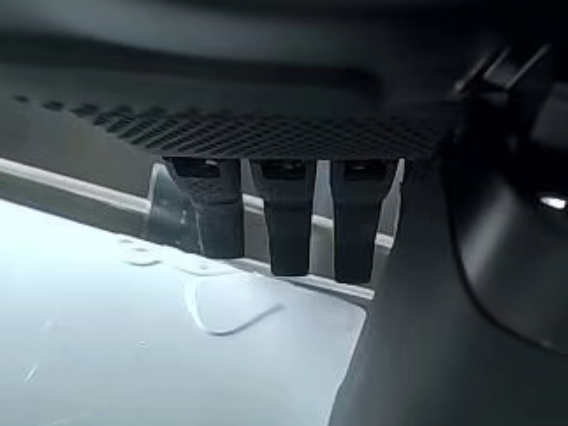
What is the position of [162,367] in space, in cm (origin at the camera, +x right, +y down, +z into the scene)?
(-2.9, 3.7, 13.0)

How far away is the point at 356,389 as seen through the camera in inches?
3.02

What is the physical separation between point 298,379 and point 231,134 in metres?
0.080

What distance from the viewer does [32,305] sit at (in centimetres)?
13.2

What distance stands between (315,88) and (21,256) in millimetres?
106

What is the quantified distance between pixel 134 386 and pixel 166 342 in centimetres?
1.2

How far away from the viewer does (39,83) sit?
0.064 meters

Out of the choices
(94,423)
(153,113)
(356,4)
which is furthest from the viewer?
(94,423)

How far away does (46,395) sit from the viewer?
0.412 ft

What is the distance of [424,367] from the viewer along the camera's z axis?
6.1 cm

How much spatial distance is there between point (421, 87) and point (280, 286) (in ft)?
0.336

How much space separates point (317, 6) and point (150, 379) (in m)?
0.104

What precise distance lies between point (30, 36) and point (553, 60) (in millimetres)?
52

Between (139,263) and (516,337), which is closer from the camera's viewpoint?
(516,337)

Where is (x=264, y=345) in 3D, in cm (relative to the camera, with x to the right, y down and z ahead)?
(-0.5, 3.5, 13.9)

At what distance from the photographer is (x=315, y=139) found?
7.6cm

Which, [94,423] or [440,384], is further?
[94,423]

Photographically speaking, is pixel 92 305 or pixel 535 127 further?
pixel 92 305

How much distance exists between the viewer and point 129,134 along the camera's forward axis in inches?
3.32

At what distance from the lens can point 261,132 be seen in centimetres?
7.6

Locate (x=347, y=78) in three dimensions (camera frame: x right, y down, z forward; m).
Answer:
(0.007, -0.014, 0.058)

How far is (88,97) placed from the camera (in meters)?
0.066

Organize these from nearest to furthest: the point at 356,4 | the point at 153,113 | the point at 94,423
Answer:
the point at 356,4 → the point at 153,113 → the point at 94,423
